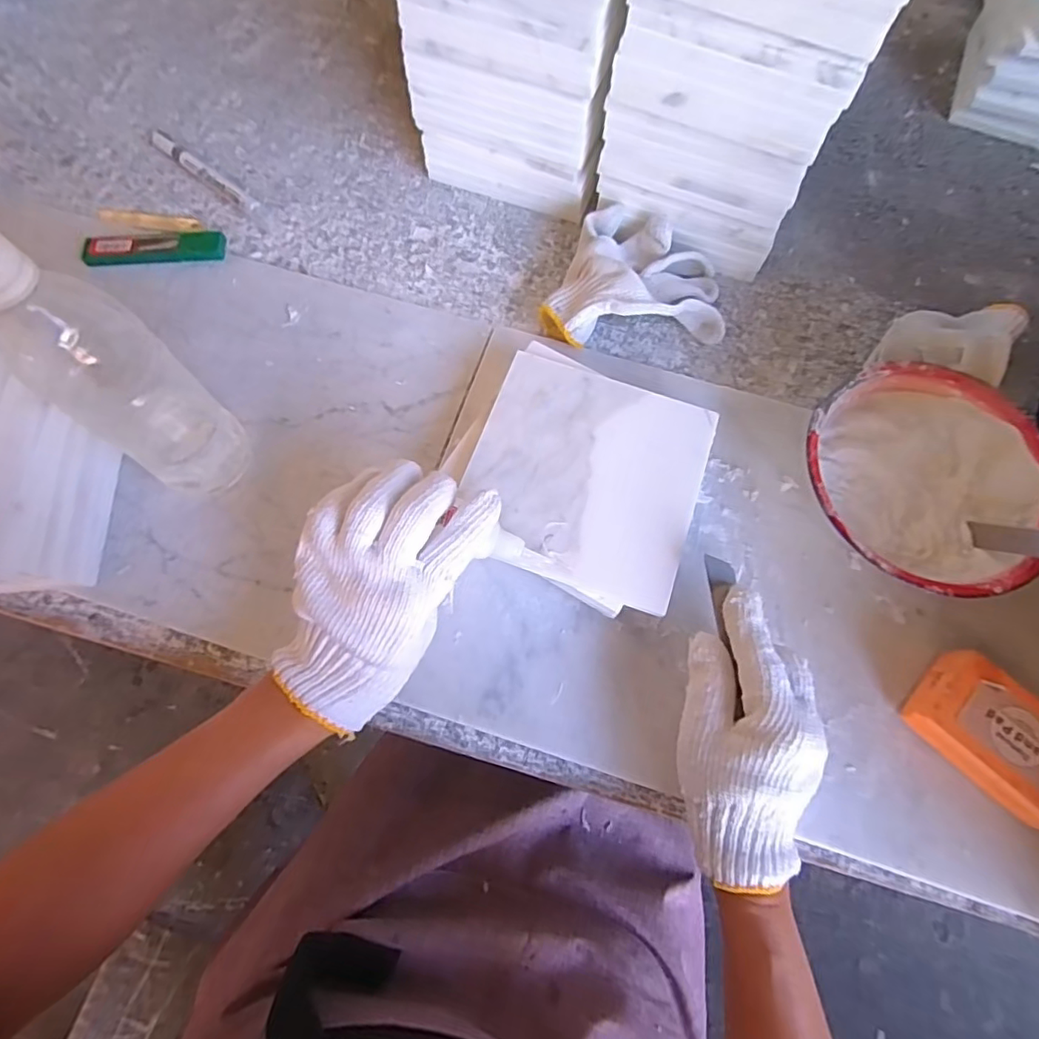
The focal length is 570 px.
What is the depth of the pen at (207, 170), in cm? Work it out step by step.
Edges: (151, 135), (255, 209)
Actual size across the line of sight: about 11.9 cm
Apparent size = sqrt((255 - 151)^2 + (209 - 135)^2) = 128 px
Depth = focal length * actual size / apparent size = 570 * 11.9 / 128 = 53.0 cm
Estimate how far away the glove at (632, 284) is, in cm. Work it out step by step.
Edges: (540, 321), (724, 321)
Actual size across the line of sight: about 15.3 cm
Apparent size = 724 - 540 = 184 px
Depth = focal length * actual size / apparent size = 570 * 15.3 / 184 = 47.4 cm
